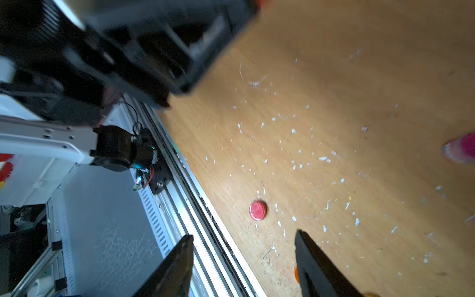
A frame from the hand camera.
| L/R of the red lid at pixel (258, 209) w.r.t. gripper | right |
| the red lid at pixel (258, 209) along-axis offset from the gripper tips (cm) | 17.8 |
